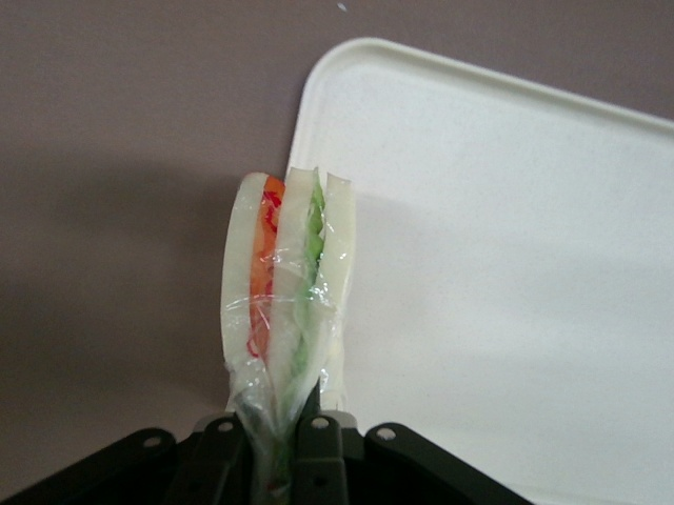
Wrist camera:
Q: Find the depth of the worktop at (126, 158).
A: Approximately 0.220m.
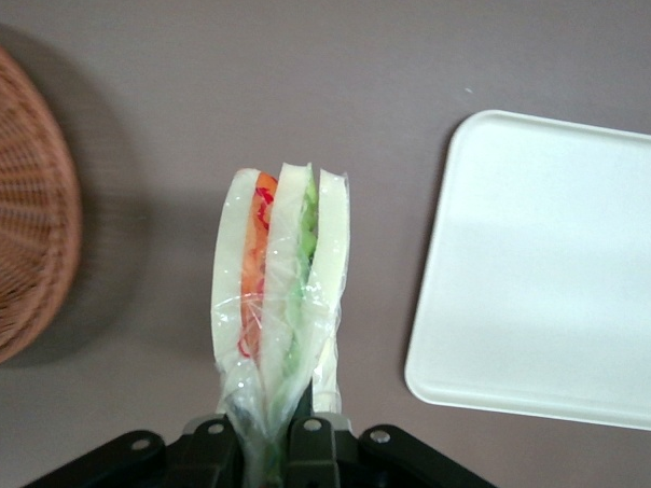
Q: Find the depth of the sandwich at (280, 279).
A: Approximately 0.132m.
